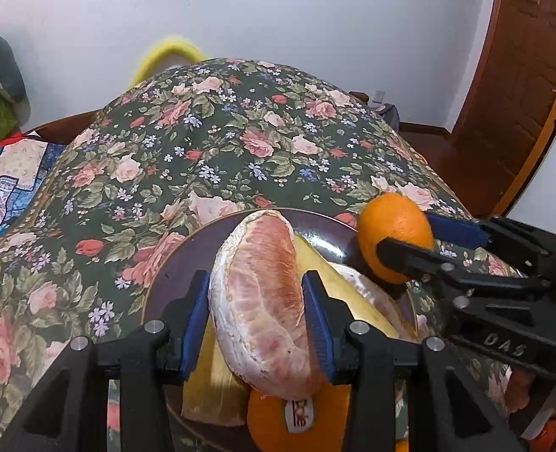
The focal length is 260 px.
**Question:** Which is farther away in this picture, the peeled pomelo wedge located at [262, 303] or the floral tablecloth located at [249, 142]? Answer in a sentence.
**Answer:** Of the pair the peeled pomelo wedge located at [262, 303] and the floral tablecloth located at [249, 142], the one farther out is the floral tablecloth.

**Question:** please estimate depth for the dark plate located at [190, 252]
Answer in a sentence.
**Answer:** Measured from the camera, the dark plate located at [190, 252] is 190 millimeters away.

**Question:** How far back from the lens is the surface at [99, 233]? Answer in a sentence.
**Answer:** The distance from the camera to the surface at [99, 233] is 215 millimeters.

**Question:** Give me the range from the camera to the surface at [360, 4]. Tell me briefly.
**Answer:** The surface at [360, 4] is at a depth of 977 millimeters.

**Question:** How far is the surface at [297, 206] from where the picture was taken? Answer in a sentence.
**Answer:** Along the camera's viewing axis, the surface at [297, 206] is 271 millimeters out.

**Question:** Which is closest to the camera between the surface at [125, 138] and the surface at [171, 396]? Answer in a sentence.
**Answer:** Looking at the surface at [125, 138] and the surface at [171, 396], what sits nearer the lens is the surface at [171, 396].

